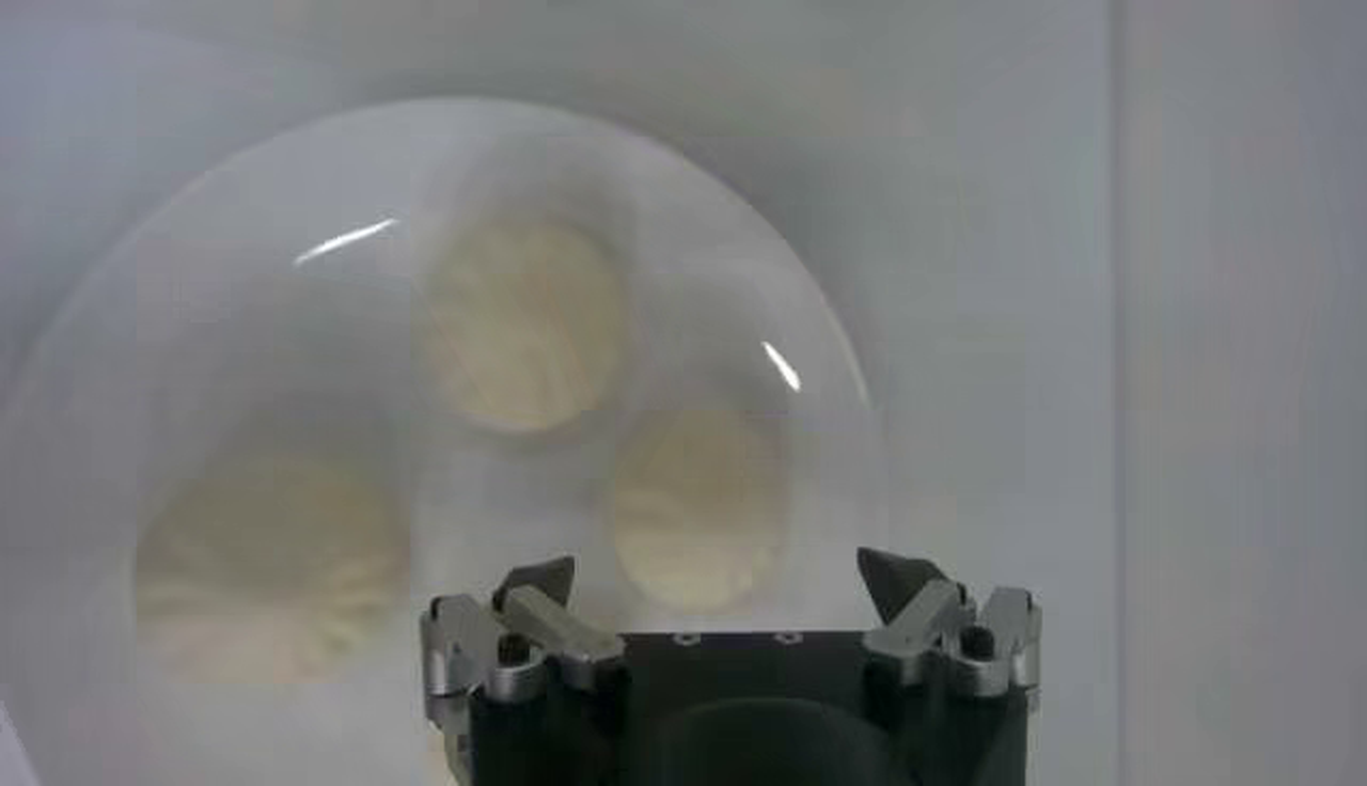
Does the baozi fit in 5.8 centimetres of space side to side? Yes or no?
no
What is the distance between the camera and the baozi?
Its depth is about 30.0 centimetres.
